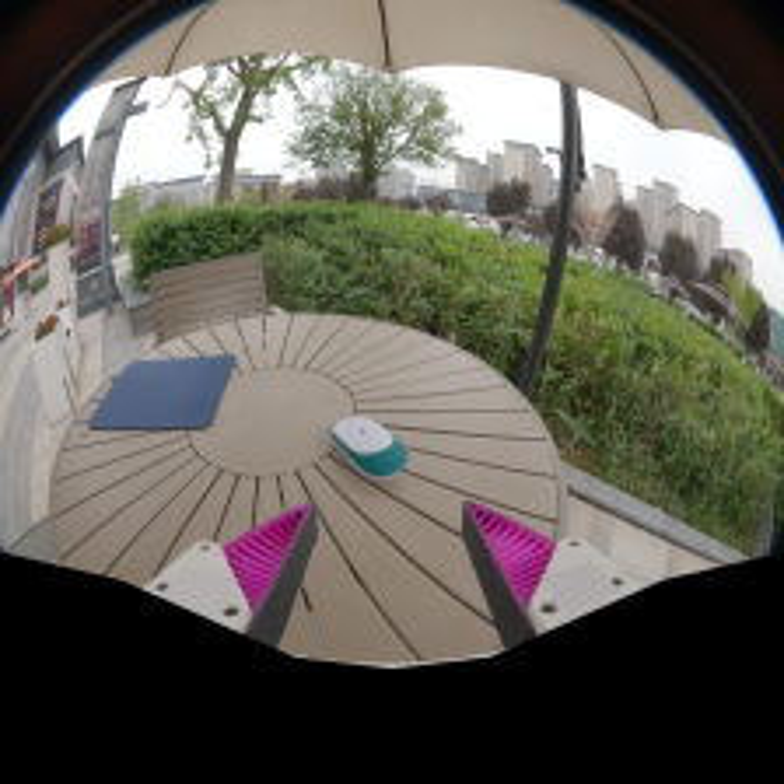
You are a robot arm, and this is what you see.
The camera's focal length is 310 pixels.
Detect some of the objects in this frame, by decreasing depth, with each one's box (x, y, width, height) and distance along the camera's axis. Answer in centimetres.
1. wooden slatted chair: [150, 252, 120, 91], 89.5 cm
2. dark blue mouse pad: [88, 354, 146, 76], 39.5 cm
3. white and teal computer mouse: [332, 416, 78, 64], 31.6 cm

